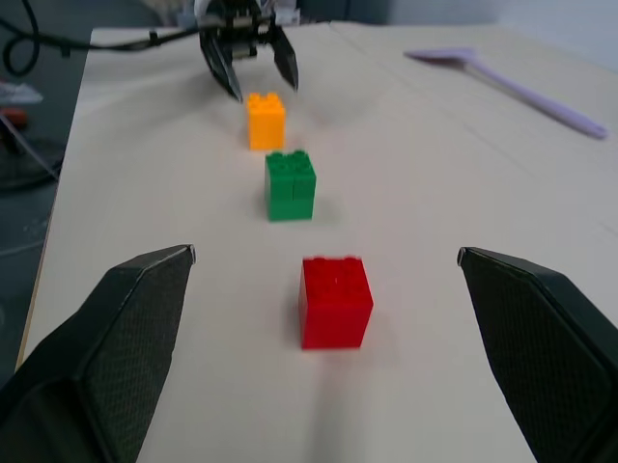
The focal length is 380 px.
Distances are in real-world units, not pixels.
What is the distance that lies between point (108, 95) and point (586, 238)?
44.6 cm

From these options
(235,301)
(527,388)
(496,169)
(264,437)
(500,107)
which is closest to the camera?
(527,388)

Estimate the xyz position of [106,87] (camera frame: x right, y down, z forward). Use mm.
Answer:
(-210, -152, 399)

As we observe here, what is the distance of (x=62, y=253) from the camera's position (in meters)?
0.229

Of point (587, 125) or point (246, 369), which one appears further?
point (587, 125)

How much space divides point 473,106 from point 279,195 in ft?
1.057

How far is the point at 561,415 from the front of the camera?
0.063 meters

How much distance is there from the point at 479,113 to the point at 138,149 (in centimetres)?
36.9

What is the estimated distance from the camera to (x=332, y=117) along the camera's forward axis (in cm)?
39.5

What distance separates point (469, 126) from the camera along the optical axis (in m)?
0.410

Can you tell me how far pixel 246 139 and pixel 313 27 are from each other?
40.9 centimetres

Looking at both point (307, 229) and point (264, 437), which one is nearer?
point (264, 437)

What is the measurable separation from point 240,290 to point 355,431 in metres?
0.096

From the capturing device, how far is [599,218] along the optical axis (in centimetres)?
30.0

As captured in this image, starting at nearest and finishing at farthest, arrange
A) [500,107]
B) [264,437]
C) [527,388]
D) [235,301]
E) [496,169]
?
[527,388] → [264,437] → [235,301] → [496,169] → [500,107]

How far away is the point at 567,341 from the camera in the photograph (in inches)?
2.42

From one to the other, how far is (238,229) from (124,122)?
0.185 meters

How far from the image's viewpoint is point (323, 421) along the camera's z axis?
168mm

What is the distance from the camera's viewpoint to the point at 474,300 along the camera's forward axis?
94mm

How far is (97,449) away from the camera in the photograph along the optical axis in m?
0.057

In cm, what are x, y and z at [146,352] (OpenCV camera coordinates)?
(-2.9, 2.3, 7.0)

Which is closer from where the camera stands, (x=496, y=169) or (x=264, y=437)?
(x=264, y=437)

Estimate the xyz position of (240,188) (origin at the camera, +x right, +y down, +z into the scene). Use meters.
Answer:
(-0.049, -0.032, 0.293)
